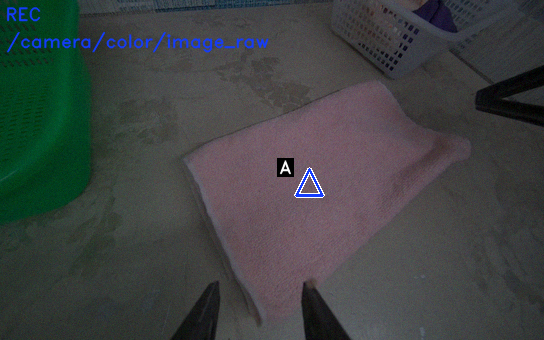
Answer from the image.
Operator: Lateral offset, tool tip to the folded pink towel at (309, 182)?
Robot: right: 63 millimetres
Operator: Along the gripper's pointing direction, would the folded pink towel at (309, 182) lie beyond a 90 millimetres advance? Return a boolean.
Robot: true
